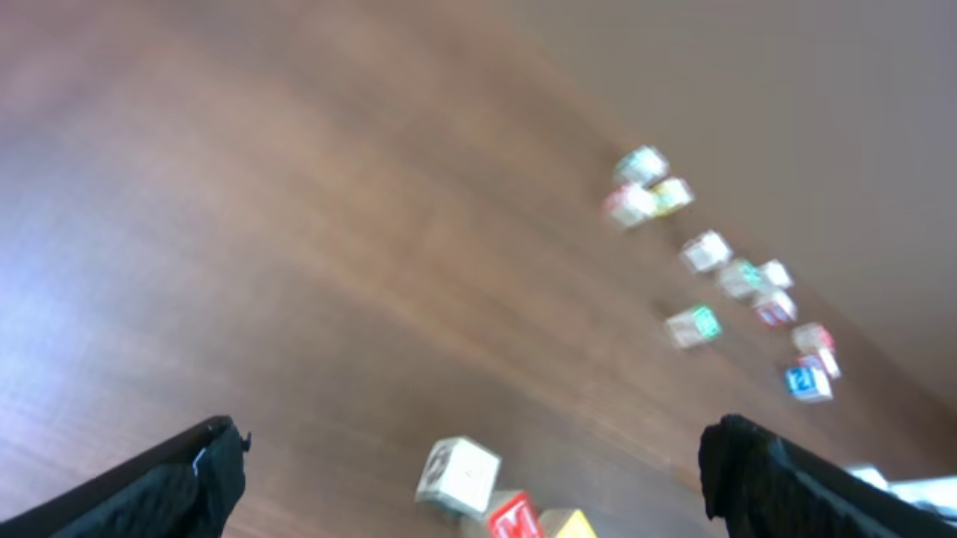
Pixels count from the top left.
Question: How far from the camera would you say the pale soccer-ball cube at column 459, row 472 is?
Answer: 25.7 centimetres

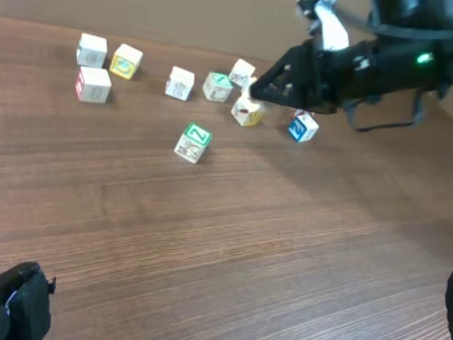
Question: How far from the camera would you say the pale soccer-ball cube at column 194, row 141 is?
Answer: 48.4 centimetres

